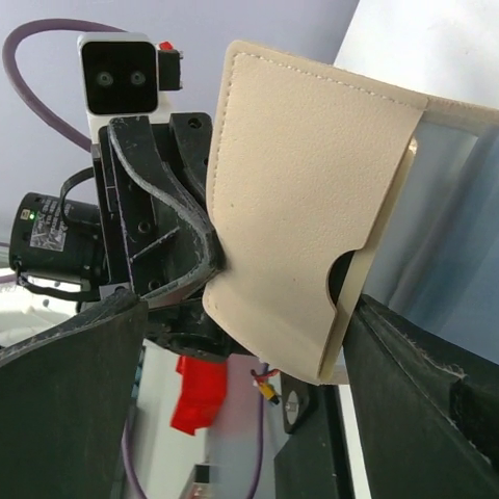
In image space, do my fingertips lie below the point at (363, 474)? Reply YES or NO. NO
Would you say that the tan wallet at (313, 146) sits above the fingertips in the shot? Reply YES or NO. YES
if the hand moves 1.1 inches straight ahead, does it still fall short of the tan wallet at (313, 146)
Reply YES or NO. NO
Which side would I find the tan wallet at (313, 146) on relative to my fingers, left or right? right
